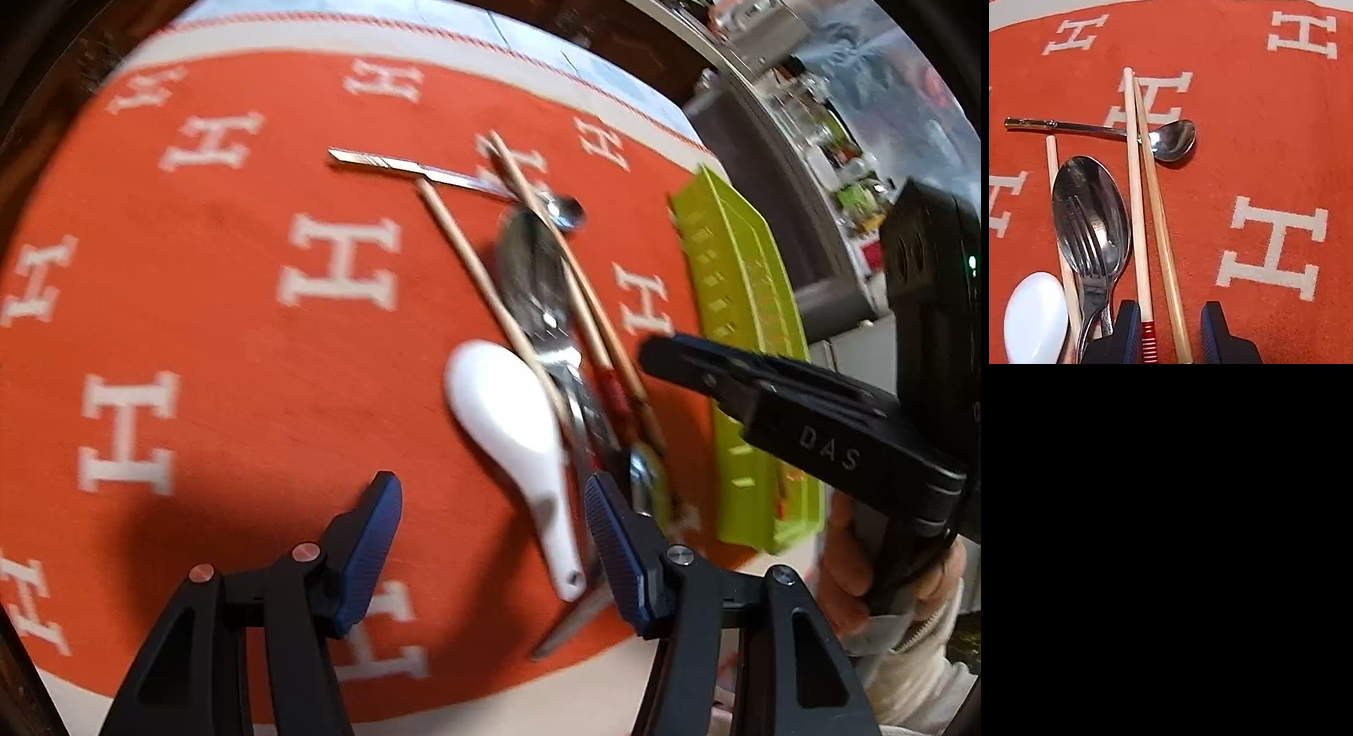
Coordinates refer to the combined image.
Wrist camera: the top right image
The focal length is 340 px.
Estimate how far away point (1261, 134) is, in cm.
17.1
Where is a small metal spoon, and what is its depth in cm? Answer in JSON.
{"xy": [1174, 139], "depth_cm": 17.3}
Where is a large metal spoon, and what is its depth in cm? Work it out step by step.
Position in the image: (1091, 205)
Endpoints: (1064, 260), (1130, 248)
Apparent size = √((1130 - 1064)² + (260 - 248)²) = 67 px
Real size ≈ 3.3 cm
Depth = focal length · real size / apparent size = 340 · 3.3 / 67 = 16.7 cm
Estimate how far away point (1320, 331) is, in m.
0.137
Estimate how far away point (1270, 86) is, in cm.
17.9
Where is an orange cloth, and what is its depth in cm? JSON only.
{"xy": [1265, 111], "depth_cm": 17.5}
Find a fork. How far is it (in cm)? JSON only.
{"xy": [1093, 282], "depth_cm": 15.8}
